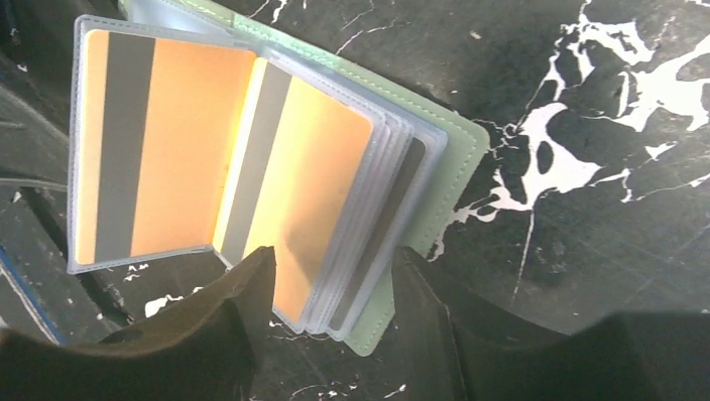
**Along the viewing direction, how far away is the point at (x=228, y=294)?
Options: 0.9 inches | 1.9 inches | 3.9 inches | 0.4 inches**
3.9 inches

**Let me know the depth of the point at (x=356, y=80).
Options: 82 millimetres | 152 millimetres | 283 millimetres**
152 millimetres

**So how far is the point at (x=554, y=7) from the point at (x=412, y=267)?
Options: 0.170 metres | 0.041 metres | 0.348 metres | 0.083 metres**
0.083 metres

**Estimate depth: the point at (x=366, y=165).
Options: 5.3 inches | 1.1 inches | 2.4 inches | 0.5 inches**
5.3 inches

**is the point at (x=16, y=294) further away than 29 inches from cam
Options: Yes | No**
No

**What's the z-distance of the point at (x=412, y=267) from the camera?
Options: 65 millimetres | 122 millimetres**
122 millimetres

